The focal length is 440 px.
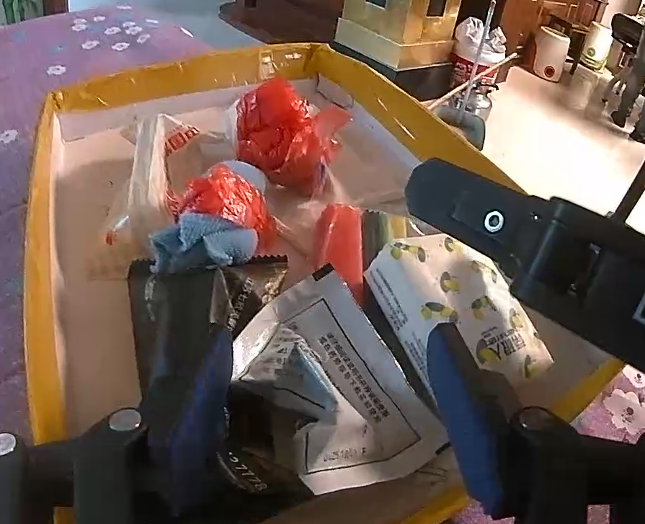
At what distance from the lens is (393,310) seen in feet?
0.556

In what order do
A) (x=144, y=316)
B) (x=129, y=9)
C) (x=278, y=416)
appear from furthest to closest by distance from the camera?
(x=129, y=9) > (x=144, y=316) > (x=278, y=416)

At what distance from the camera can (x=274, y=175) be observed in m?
0.234

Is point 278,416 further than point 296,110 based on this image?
No

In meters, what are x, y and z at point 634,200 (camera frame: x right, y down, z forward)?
(0.646, -0.112, 0.747)

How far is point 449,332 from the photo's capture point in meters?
0.108

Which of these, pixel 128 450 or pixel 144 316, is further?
pixel 144 316

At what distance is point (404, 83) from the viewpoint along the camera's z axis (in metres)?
2.046

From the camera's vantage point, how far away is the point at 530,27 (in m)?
2.692

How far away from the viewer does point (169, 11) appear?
289.6 centimetres

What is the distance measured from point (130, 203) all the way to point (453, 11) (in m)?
2.254

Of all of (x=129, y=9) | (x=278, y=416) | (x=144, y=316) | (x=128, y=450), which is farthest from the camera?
(x=129, y=9)

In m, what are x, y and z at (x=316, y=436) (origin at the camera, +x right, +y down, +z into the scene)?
(-0.002, 0.055, 0.131)

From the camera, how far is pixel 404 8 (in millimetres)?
1751

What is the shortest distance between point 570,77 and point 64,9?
12.490ft

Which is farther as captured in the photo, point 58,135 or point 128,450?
point 58,135

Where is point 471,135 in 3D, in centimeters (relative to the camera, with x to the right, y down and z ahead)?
(70.3, -58.7, 194.1)

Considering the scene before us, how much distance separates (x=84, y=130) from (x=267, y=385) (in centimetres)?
24.7

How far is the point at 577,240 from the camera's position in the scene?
65 millimetres

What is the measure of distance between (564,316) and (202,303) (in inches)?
4.83

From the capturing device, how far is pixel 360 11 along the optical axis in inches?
75.77

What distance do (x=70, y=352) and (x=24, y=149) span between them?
19.7cm
